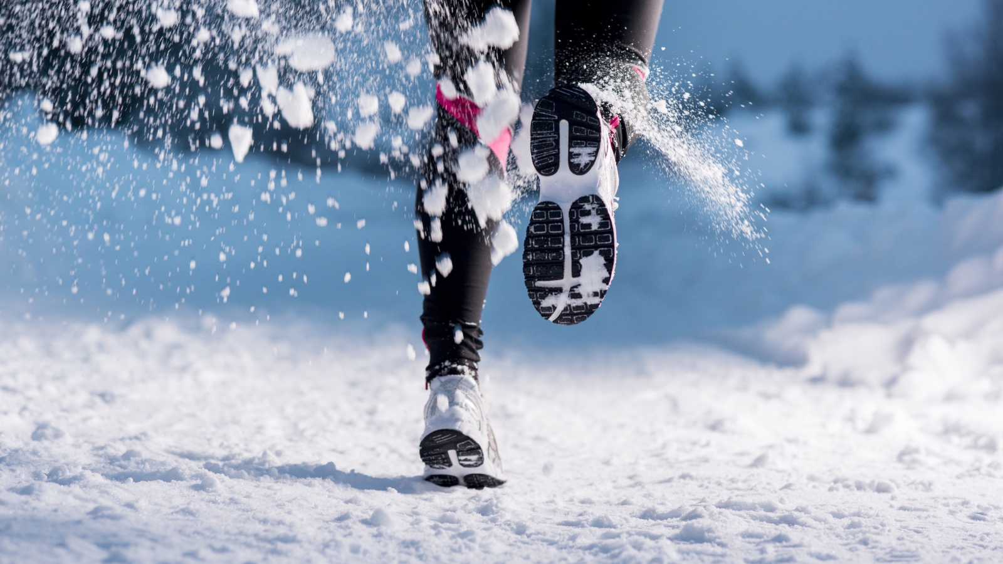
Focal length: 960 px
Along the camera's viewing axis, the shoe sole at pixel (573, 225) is 1049 mm out.
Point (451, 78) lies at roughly 1152 mm from the camera.
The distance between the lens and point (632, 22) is 1122 mm.
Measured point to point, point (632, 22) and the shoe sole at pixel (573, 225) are 264 mm apart.
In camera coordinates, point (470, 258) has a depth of 1161 mm.
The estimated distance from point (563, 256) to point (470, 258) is 156 mm.
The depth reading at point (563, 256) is 1046 mm.
